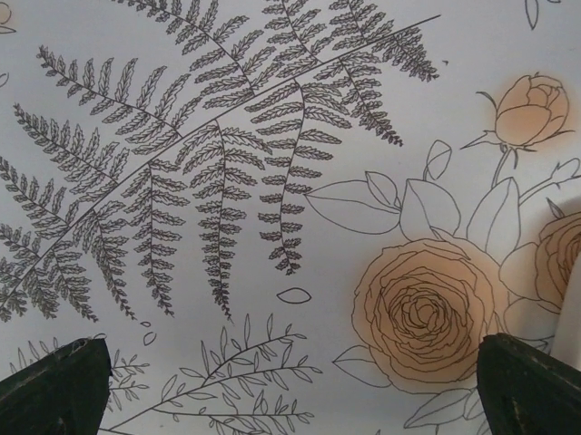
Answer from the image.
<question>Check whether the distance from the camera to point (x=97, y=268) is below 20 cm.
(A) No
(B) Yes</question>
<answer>B</answer>
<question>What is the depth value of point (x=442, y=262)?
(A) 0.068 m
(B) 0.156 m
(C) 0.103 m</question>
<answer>C</answer>
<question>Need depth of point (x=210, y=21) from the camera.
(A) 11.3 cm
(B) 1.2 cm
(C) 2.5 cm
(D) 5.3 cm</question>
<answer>A</answer>
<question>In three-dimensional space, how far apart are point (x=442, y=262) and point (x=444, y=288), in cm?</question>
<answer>0.7 cm</answer>
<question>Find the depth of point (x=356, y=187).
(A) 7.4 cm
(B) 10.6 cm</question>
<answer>B</answer>
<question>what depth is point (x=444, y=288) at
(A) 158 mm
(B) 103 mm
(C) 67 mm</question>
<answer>B</answer>
